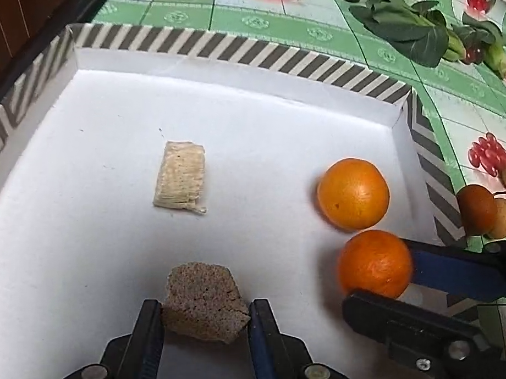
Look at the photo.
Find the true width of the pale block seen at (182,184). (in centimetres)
The real width of the pale block seen at (182,184) is roughly 2.1 centimetres.
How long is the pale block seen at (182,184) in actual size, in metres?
Measured along its longest side, the pale block seen at (182,184) is about 0.031 metres.
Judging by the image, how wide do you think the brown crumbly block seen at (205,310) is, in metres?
Edge to edge, the brown crumbly block seen at (205,310) spans 0.029 metres.
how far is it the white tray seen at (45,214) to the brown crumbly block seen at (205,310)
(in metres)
The estimated distance from the brown crumbly block seen at (205,310) to the white tray seen at (45,214) is 0.092 metres.
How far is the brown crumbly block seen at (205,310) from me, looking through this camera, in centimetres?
The brown crumbly block seen at (205,310) is at a depth of 11.4 centimetres.
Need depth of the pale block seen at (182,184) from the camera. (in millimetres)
The camera sees the pale block seen at (182,184) at a depth of 145 millimetres.
